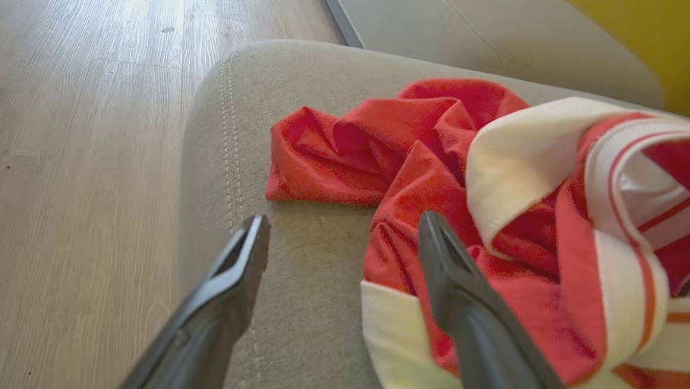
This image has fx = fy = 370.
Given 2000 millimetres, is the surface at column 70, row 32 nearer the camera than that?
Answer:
Yep
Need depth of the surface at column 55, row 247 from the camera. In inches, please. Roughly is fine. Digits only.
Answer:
20
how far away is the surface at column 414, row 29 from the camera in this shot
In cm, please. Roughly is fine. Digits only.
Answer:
72
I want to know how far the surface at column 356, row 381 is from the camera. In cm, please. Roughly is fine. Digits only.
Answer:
17
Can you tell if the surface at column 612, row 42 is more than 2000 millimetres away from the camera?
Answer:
Nope
